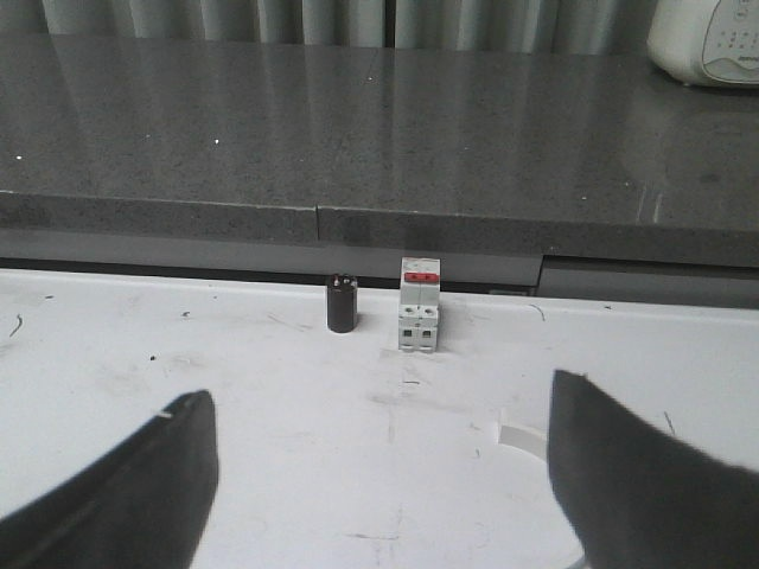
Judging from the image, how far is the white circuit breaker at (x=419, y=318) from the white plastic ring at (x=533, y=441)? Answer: 139 millimeters
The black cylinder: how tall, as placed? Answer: 52 millimeters
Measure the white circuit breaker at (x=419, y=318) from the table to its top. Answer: 72 millimeters
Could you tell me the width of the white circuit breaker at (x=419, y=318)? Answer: 34 millimeters
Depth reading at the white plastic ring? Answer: 440 millimeters
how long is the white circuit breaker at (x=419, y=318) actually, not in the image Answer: 82 millimeters
